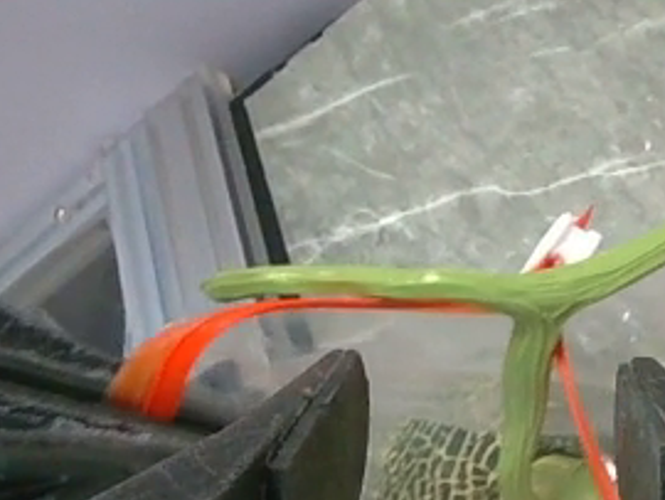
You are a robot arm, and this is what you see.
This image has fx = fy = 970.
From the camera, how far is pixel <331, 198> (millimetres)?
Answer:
Approx. 515 mm.
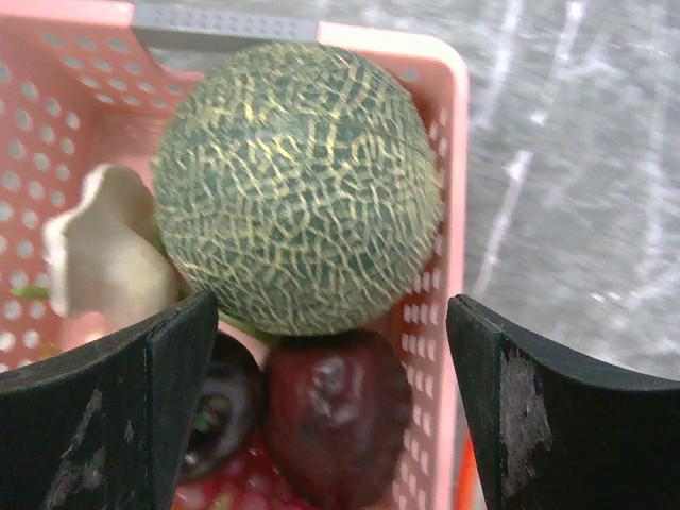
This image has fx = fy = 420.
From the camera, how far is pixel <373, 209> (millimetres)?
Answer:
Approx. 131 mm.
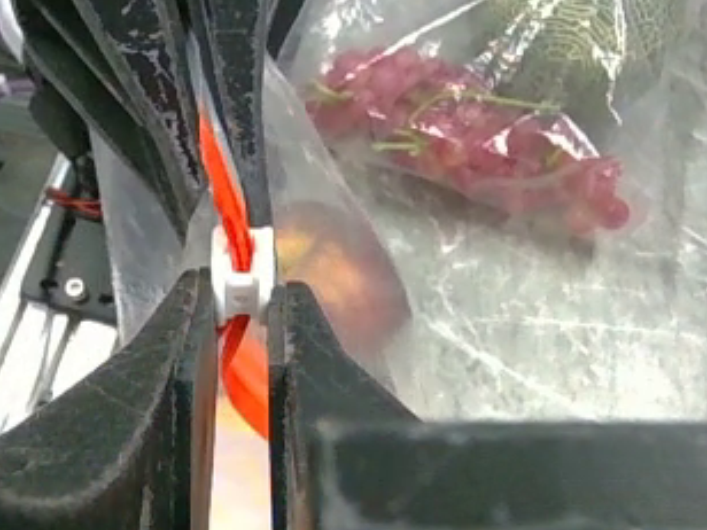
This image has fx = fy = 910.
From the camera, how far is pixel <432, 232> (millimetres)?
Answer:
Approx. 532 mm.
